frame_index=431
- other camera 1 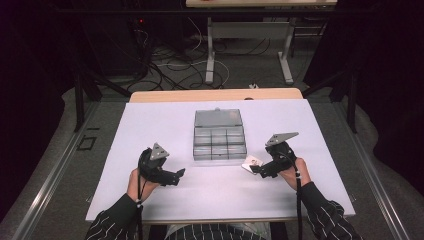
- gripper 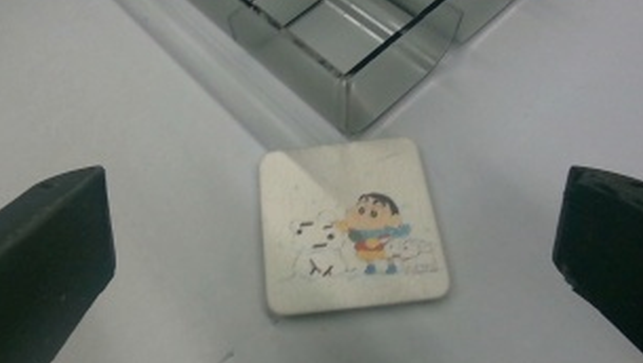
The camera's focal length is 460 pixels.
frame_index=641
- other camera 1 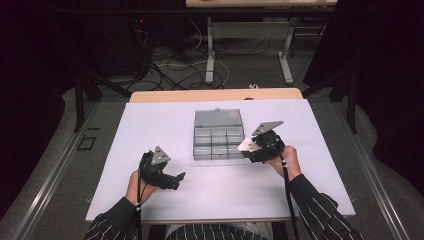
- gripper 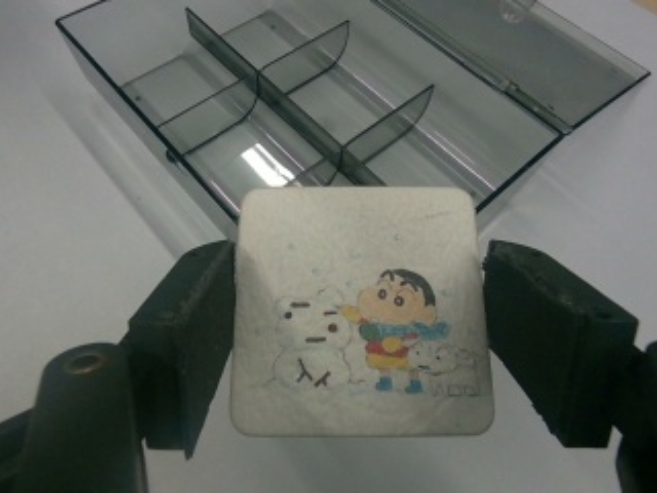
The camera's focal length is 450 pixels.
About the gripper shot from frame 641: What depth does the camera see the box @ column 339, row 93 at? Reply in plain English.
From the lens, the box @ column 339, row 93 is about 23.9 centimeters away.
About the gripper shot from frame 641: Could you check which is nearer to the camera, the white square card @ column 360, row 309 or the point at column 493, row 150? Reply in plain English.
Between the white square card @ column 360, row 309 and the point at column 493, row 150, the one that comes first in depth is the white square card @ column 360, row 309.
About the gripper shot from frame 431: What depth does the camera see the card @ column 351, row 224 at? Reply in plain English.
The card @ column 351, row 224 appears at a camera distance of 15.9 centimeters.
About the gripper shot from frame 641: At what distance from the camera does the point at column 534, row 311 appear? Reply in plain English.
The point at column 534, row 311 appears at a camera distance of 7.7 centimeters.
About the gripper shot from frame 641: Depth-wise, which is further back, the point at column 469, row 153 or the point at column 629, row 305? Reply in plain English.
Given the point at column 469, row 153 and the point at column 629, row 305, the farther one from the lens is the point at column 469, row 153.
